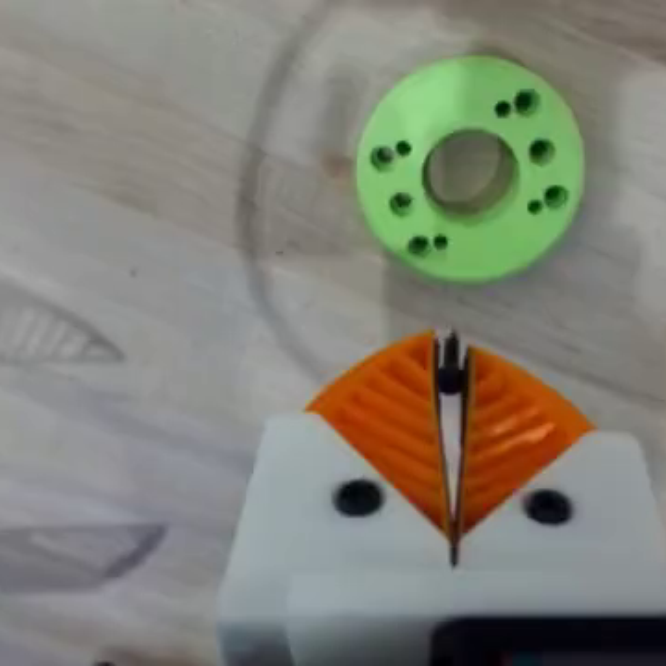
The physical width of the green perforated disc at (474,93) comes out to 3.5 in.
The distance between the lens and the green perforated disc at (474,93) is 9.9 in.
